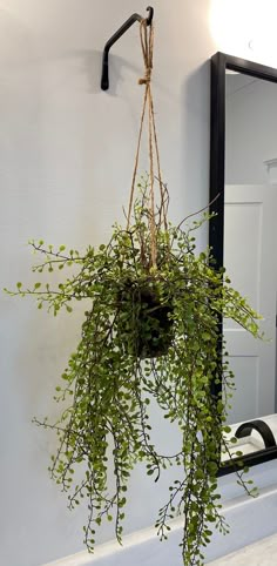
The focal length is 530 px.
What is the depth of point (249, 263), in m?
0.926
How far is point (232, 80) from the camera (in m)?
0.876
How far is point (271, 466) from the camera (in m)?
0.979
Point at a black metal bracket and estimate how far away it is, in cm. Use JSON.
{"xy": [115, 39], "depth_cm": 75.8}
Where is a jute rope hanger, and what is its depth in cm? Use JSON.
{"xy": [150, 141], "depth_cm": 71.8}
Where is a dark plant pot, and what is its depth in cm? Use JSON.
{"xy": [146, 322], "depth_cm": 65.6}
